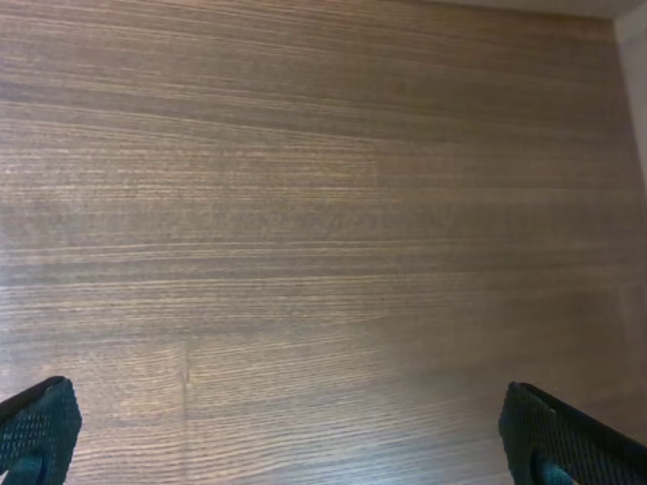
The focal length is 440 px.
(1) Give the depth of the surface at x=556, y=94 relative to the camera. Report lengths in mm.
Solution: It's 467 mm away.
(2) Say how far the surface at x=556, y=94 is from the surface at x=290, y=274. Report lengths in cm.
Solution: It comes to 34.2 cm.
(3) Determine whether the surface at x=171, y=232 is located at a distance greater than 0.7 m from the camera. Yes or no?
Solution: no
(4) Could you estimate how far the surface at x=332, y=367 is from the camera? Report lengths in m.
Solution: It's 0.344 m away.
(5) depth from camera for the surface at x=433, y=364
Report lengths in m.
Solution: I'd estimate 0.374 m.
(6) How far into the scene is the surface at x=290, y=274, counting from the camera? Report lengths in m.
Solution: That's 0.342 m.
